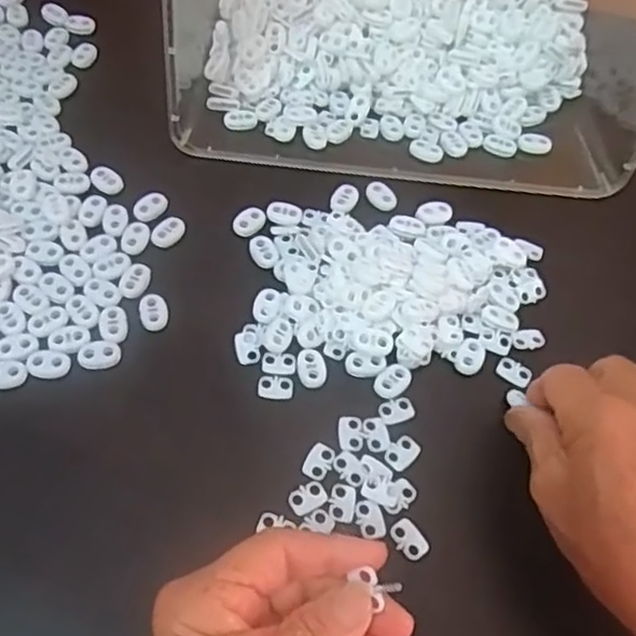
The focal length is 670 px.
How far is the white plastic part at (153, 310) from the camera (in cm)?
37.7
